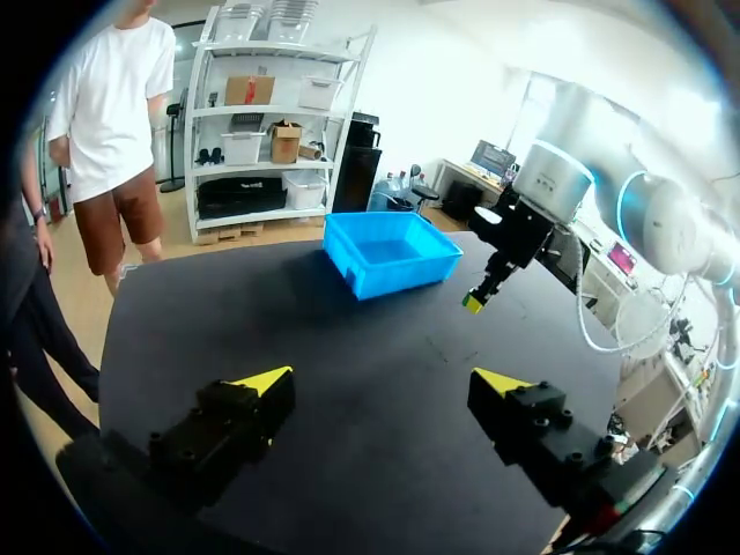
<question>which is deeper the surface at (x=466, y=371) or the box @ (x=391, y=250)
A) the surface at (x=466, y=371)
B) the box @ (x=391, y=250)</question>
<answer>B</answer>
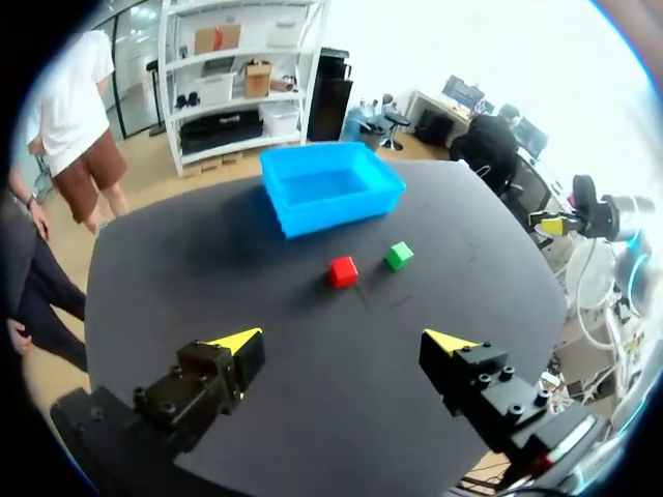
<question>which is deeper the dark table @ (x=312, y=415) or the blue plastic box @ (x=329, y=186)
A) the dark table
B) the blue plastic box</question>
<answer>B</answer>
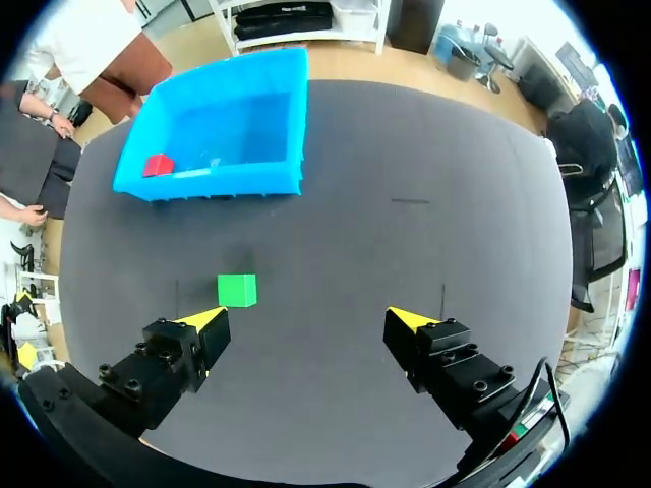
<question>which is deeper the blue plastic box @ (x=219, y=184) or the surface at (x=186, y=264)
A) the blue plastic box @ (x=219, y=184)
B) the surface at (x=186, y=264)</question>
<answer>B</answer>
